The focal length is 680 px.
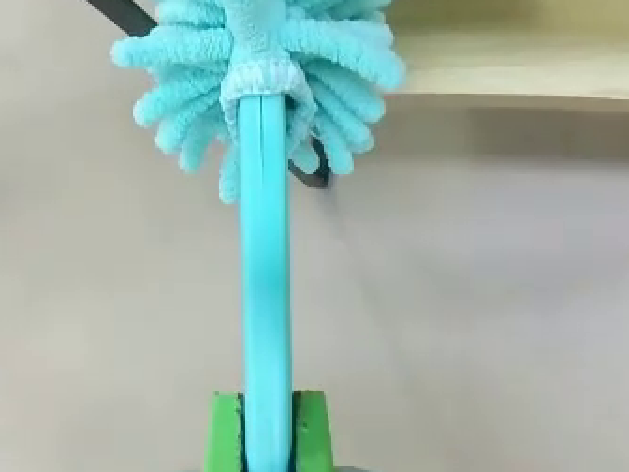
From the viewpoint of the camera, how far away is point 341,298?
402mm

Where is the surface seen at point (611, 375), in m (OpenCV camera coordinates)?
(0.165, 0.075, 0.349)

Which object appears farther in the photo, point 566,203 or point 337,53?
point 566,203

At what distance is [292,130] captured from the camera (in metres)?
0.139

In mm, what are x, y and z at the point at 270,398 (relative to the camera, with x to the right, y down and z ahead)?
(-8, 30, 125)

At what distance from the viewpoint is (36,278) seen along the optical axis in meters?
0.472

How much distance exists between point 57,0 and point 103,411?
0.320 meters

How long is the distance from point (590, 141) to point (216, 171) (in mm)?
232

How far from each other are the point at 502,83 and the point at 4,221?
0.400 meters

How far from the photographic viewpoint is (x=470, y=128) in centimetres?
39.1

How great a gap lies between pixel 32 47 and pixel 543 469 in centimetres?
47.3

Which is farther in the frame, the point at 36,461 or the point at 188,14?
the point at 36,461

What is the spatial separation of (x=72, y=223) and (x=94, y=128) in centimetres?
7.1

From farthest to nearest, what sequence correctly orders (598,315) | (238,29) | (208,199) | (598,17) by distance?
(208,199) → (598,315) → (598,17) → (238,29)

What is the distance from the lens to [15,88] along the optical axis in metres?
0.499

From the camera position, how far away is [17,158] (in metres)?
0.490

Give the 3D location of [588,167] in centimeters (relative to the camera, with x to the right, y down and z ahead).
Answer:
(15.7, -3.8, 36.7)

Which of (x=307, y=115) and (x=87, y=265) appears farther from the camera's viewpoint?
(x=87, y=265)

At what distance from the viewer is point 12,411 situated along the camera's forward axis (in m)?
0.467

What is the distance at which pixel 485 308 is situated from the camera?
375mm

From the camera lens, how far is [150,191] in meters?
0.449

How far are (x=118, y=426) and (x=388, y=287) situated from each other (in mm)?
205

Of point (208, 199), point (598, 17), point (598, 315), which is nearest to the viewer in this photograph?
point (598, 17)
